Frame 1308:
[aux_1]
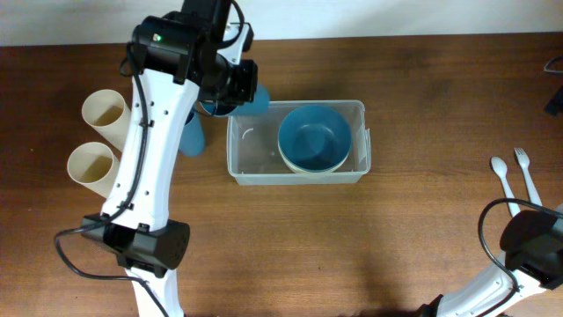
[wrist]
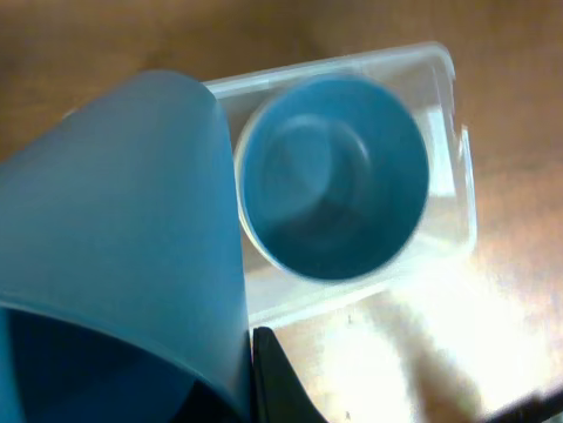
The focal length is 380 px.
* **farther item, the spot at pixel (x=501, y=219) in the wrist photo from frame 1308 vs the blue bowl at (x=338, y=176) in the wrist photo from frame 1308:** spot at pixel (x=501, y=219) in the wrist photo from frame 1308
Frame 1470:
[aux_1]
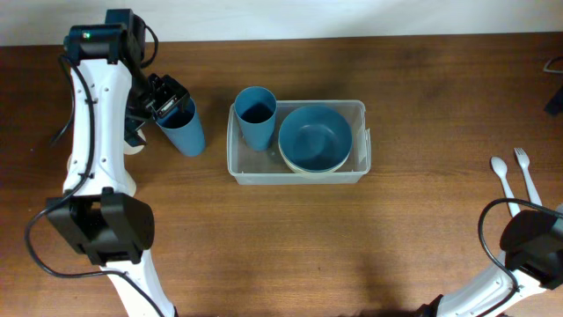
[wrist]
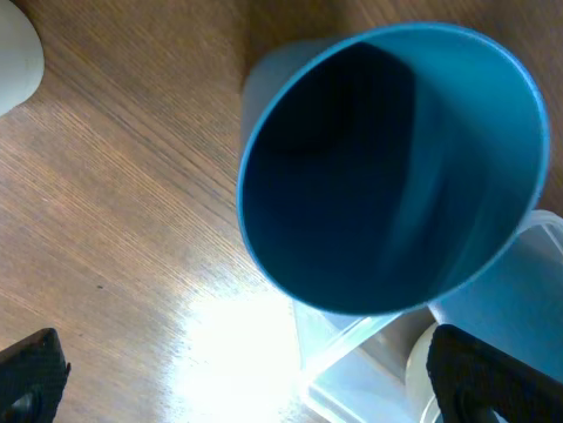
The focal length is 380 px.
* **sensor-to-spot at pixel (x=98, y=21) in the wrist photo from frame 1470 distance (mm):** 223
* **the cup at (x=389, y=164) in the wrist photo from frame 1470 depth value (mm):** 195
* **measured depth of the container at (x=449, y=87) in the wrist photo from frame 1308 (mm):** 335
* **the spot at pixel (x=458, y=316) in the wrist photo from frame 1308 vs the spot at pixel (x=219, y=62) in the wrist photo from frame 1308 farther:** spot at pixel (x=458, y=316) in the wrist photo from frame 1308
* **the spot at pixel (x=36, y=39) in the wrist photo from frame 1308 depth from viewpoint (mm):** 307
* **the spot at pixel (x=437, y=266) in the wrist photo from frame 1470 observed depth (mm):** 140
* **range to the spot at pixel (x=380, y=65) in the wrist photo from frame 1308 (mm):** 319
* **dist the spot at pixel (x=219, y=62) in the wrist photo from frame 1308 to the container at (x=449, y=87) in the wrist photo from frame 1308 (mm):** 207
